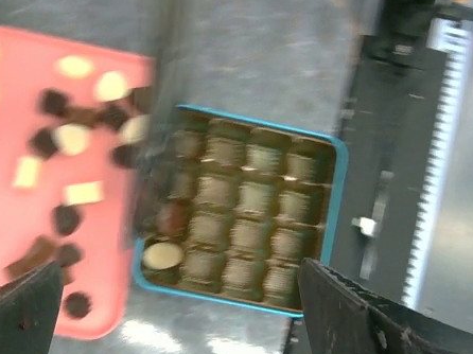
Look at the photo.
check: width of the chocolate located at <66, 215> < 2 inches?

yes

What is the distance between the camera and the chocolate located at <66, 215>? Roughly is fine.

17 inches from the camera.

